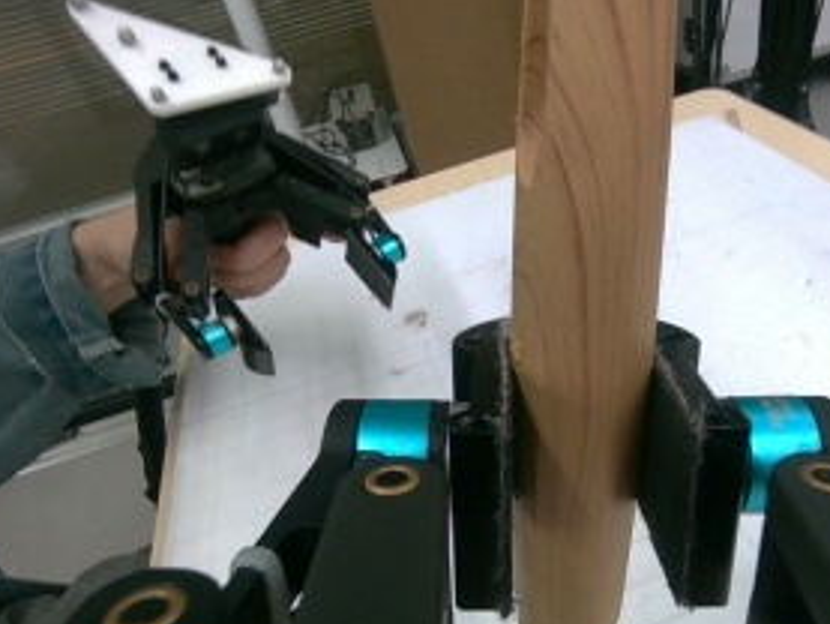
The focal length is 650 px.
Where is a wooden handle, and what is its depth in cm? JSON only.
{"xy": [597, 52], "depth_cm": 7.1}
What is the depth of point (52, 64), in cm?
220.8
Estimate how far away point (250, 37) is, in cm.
197.1
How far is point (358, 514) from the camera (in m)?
0.06
